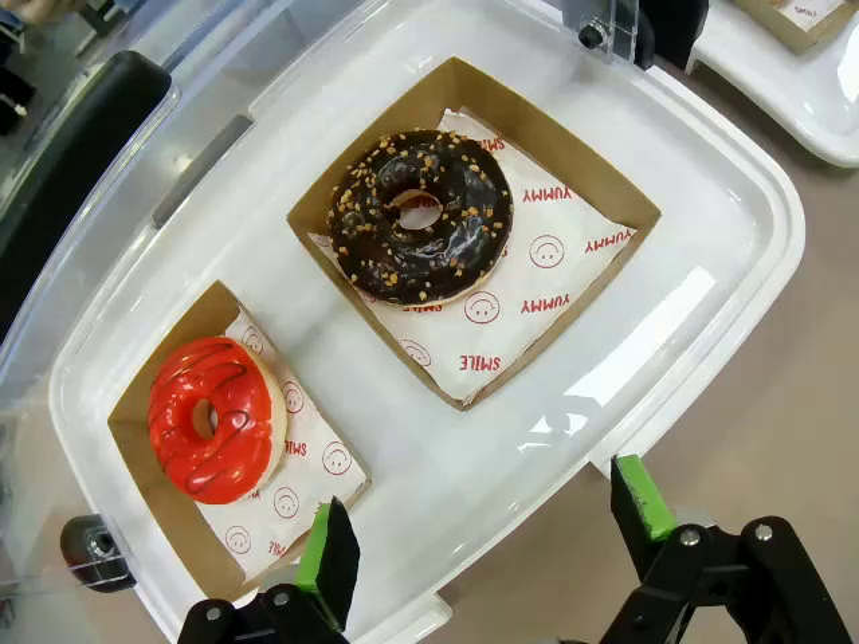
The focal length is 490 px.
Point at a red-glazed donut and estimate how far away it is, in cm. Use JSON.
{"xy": [222, 468], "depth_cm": 23.5}
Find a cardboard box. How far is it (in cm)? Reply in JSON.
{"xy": [454, 86], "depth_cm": 24.8}
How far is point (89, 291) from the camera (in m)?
0.30
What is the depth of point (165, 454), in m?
0.24
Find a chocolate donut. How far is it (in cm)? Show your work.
Location: (400, 264)
Opposite edges: (331, 231), (511, 201)
Apparent size = √((511 - 331)² + (231 - 201)²) = 182 px
True size ≈ 8.9 cm
Depth = focal length × true size / apparent size = 490 × 8.9 / 182 = 24.0 cm
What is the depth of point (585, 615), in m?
0.22
